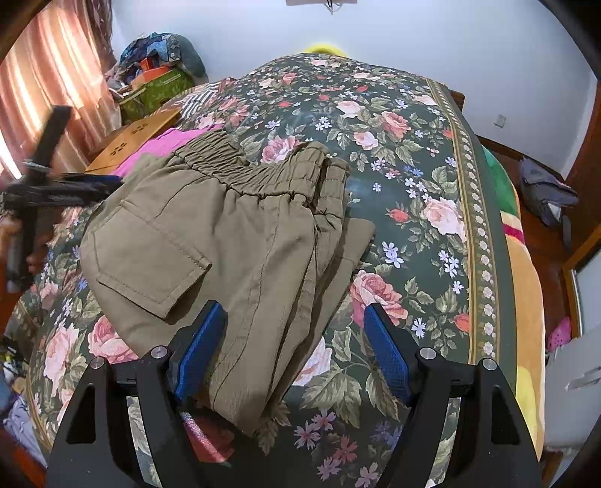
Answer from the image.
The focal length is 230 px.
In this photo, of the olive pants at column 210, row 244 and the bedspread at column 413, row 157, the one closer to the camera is the olive pants.
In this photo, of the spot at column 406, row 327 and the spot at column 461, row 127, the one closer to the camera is the spot at column 406, row 327.
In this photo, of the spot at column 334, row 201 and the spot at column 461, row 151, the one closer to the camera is the spot at column 334, row 201.
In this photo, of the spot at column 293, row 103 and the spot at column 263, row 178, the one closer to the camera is the spot at column 263, row 178.
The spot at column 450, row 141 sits 26 cm from the camera.
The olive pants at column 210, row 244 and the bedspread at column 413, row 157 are 27 cm apart.
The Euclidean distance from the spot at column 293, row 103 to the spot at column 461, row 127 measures 29 cm.
